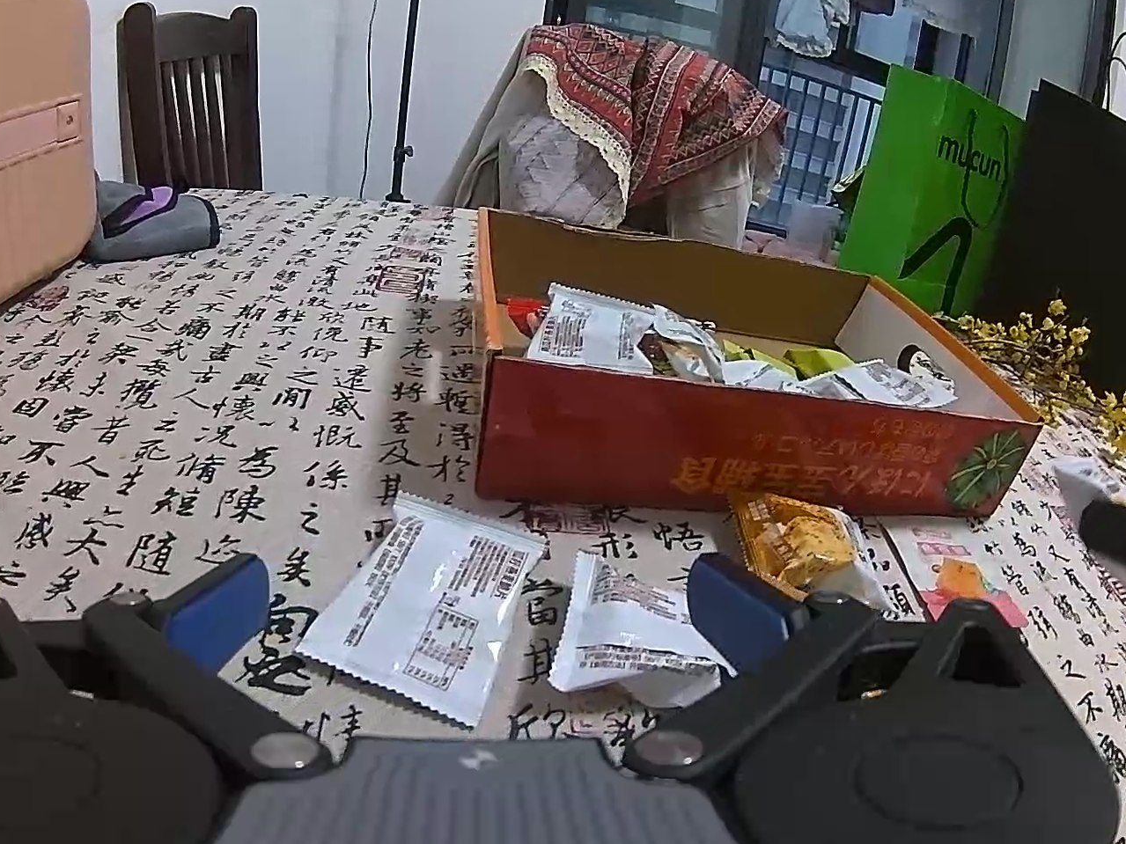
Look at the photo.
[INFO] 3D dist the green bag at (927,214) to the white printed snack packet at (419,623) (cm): 63.5
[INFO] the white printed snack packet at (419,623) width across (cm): 5.8
